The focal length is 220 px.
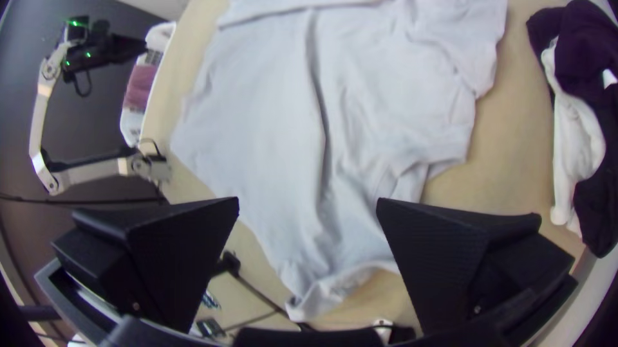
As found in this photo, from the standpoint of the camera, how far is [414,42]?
262mm

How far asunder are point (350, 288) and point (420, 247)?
26.8 centimetres

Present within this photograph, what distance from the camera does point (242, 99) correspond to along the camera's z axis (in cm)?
39.9

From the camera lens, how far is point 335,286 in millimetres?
269

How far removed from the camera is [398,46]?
27.3 centimetres

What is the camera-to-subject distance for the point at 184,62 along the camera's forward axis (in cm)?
52.9

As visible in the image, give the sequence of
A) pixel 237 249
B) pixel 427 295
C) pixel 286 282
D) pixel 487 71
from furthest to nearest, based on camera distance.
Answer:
pixel 237 249
pixel 286 282
pixel 487 71
pixel 427 295

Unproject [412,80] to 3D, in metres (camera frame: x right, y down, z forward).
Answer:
(0.137, -0.090, 0.263)

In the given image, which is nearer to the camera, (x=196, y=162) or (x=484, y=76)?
(x=484, y=76)

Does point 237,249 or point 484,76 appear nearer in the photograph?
point 484,76

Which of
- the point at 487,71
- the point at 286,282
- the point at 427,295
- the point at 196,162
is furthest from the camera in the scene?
the point at 196,162

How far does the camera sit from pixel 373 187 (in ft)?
0.921

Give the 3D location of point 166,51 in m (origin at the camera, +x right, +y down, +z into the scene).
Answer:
(-0.514, -0.346, 0.616)

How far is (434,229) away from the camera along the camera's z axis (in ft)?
0.197

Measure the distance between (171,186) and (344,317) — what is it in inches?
20.54

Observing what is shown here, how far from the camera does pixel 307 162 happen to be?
32.7 cm

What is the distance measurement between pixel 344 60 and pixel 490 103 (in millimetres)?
220

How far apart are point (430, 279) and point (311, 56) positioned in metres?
0.342

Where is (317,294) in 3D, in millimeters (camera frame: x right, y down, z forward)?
(12, 214, 270)

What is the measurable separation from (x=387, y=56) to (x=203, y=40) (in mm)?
476

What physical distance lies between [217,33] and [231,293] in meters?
0.625

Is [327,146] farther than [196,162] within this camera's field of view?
No

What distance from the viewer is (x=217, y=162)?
1.383 ft
